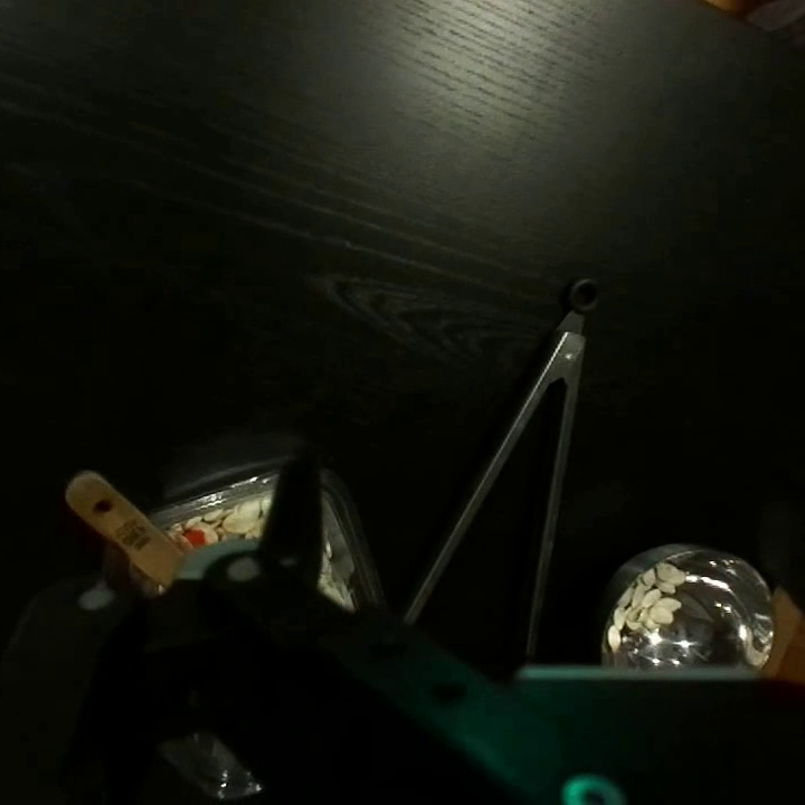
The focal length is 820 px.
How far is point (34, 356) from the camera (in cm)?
47.4
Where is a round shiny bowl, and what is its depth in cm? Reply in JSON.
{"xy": [688, 594], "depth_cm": 53.8}
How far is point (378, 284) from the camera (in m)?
0.501
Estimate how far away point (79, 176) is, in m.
0.458
